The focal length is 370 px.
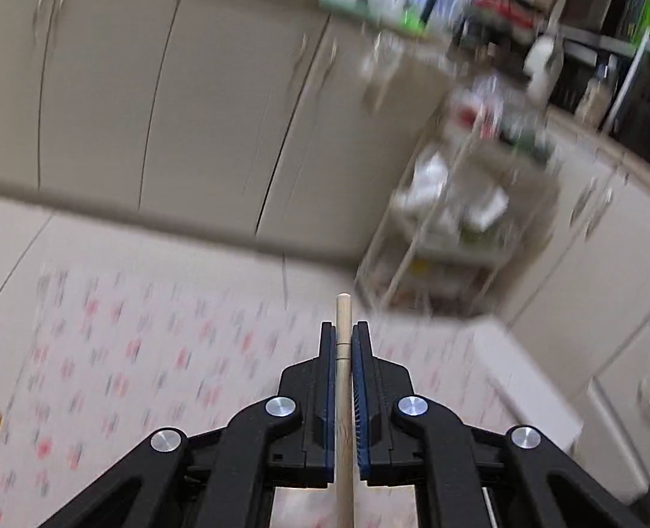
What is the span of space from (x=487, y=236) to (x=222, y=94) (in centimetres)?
78.1

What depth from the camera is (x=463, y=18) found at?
114.4cm

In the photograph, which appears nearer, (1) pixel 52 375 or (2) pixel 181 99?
(1) pixel 52 375

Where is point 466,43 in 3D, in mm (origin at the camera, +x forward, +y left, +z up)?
(945, -441, 685)

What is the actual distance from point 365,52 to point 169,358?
0.825 meters

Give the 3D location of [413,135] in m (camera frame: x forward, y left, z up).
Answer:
(0.936, -0.238, 0.345)

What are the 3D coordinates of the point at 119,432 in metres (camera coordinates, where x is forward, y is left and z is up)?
(0.234, 0.160, -0.133)

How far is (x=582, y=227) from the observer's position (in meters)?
0.823

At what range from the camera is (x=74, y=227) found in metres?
0.942

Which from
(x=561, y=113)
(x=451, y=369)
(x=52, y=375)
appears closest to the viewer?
(x=52, y=375)

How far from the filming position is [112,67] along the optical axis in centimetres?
73.5

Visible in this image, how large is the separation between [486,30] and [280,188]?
3.021 feet

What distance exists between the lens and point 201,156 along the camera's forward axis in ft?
3.094

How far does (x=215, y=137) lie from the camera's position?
91.6 cm

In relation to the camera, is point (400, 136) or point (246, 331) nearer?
point (246, 331)

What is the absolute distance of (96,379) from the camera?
0.844 ft

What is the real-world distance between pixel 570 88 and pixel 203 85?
1.225m

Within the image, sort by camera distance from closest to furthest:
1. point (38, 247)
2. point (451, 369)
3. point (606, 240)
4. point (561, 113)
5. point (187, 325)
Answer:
point (187, 325) → point (451, 369) → point (606, 240) → point (38, 247) → point (561, 113)

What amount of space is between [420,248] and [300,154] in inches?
16.06

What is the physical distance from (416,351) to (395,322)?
0.048 m

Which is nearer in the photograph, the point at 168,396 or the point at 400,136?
the point at 168,396

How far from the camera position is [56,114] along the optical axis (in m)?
0.772

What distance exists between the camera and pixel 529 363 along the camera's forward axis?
0.758 meters
